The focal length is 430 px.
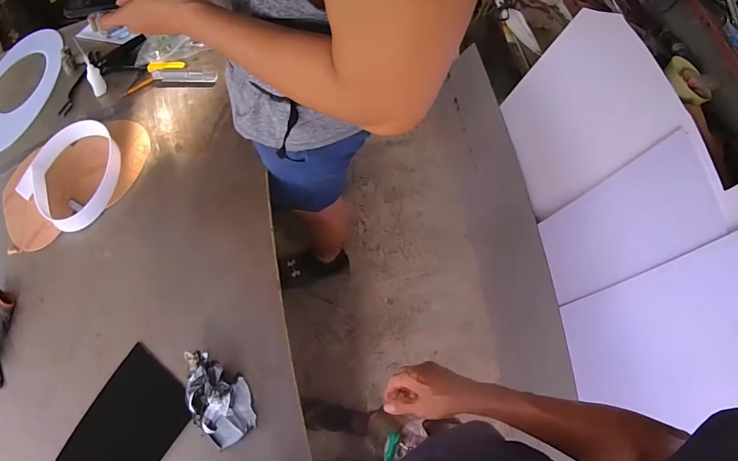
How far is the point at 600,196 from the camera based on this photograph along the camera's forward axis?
3.491 ft

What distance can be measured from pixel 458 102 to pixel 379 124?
55.70 inches

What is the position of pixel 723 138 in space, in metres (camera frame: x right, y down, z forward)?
(0.985, -0.318, 0.906)

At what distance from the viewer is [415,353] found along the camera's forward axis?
1.422 metres

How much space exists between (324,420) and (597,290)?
35.11 inches

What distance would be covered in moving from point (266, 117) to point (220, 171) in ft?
0.649

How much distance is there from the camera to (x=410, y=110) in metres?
0.388

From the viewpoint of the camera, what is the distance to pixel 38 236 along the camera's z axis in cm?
64.4

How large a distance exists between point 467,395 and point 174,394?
1.427ft

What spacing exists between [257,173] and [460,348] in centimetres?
99.7

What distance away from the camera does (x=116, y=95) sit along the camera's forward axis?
790mm

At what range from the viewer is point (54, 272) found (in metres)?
0.623

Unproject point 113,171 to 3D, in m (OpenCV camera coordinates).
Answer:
(-0.463, -0.124, 0.682)

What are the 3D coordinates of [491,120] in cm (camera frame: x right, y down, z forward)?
(44.1, -41.8, 152.0)

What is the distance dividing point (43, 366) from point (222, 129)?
0.532 m

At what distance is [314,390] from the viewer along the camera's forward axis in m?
1.315

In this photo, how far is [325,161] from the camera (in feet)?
2.309

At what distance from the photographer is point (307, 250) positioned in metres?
1.447
